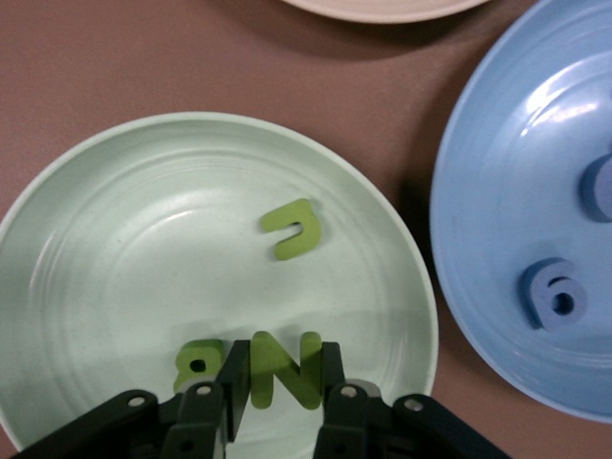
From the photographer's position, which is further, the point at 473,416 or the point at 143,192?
the point at 473,416

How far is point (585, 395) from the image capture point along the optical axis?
0.565 feet

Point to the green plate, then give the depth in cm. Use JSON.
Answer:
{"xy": [96, 250], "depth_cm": 17.4}

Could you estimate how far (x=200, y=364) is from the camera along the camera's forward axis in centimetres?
17.9

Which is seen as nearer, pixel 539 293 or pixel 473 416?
pixel 539 293

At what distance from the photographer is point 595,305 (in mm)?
180

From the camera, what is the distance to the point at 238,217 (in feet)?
0.566

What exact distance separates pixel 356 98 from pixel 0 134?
165 mm

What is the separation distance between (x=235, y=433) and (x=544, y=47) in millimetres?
194

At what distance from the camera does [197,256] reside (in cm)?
17.6

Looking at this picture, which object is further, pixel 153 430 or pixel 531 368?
pixel 531 368

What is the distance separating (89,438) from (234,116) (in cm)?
11.4

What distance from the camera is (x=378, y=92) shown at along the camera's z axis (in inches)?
6.64

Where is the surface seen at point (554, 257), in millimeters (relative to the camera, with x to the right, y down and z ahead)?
(117, 11, 176)

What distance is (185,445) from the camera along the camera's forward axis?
0.087m

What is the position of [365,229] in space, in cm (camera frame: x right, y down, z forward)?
(2.5, -0.2, 16.5)

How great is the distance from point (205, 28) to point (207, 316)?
0.437 ft

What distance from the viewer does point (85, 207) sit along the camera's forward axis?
0.165m
